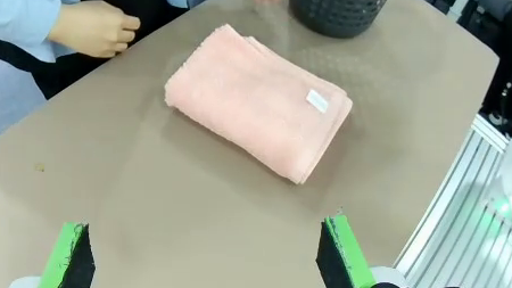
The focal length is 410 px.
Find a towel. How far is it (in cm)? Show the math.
Pixel: (278, 110)
Endpoints: (190, 57), (329, 143)
Size in pixels = sqrt((329 - 190)^2 + (143 - 57)^2) = 163 px
True size ≈ 26.0 cm
Distance from the camera = focal length * true size / size in pixels = 410 * 26.0 / 163 = 65.4 cm
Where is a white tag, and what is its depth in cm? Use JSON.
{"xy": [315, 99], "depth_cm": 63.4}
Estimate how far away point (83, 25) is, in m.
0.61
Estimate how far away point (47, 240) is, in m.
0.54
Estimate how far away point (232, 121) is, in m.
0.61
